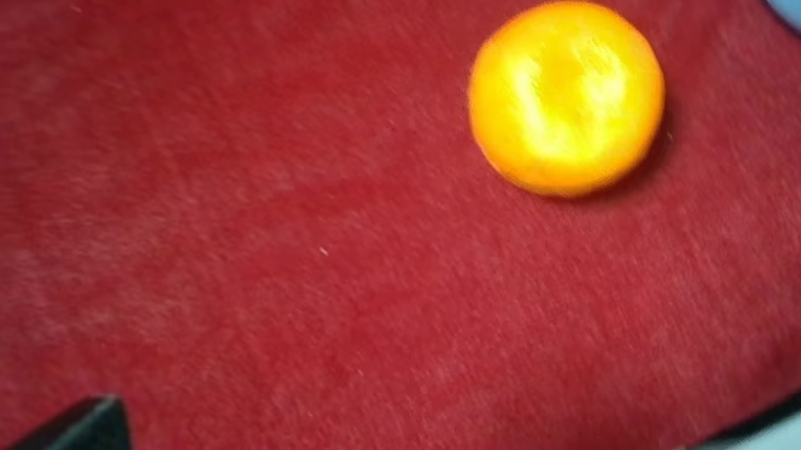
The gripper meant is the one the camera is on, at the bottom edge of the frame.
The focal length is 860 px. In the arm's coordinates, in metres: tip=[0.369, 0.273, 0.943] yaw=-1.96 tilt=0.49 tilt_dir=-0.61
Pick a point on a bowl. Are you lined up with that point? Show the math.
Bowl: at (796, 0)
Spot straight below the gripper: (403, 356)
Error right in the picture ≈ 0.156 m
Error up in the picture ≈ 0.143 m
Picture right, in the arm's axes = (cos(yaw), sin(yaw)) = (cos(-1.96), sin(-1.96)) = (-0.379, -0.925)
Picture up, in the arm's axes = (-sin(yaw), cos(yaw)) = (0.925, -0.379)
Move = error right × picture right + error up × picture up = 0.156 × (-0.379, -0.925) + 0.143 × (0.925, -0.379) = (0.073, -0.198) m
New position = tip + move = (0.369, 0.273) + (0.073, -0.198) = (0.442, 0.075) m
Distance to move = √(0.073² + (-0.198)²) = 0.211 m
Lined up (within 0.02 m)? 0.211 ≥ 0.02, so no
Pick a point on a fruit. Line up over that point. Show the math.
Fruit: at (567, 97)
Spot straight below the gripper: (403, 356)
Error right in the picture ≈ 0.056 m
Error up in the picture ≈ 0.095 m
Picture right, in the arm's axes = (cos(yaw), sin(yaw)) = (cos(-1.96), sin(-1.96)) = (-0.379, -0.925)
Picture up, in the arm's axes = (-sin(yaw), cos(yaw)) = (0.925, -0.379)
Move = error right × picture right + error up × picture up = 0.056 × (-0.379, -0.925) + 0.095 × (0.925, -0.379) = (0.067, -0.088) m
New position = tip + move = (0.369, 0.273) + (0.067, -0.088) = (0.436, 0.185) m
Distance to move = √(0.067² + (-0.088)²) = 0.111 m
Already lined up (within 0.02 m)? 0.111 ≥ 0.02, so no
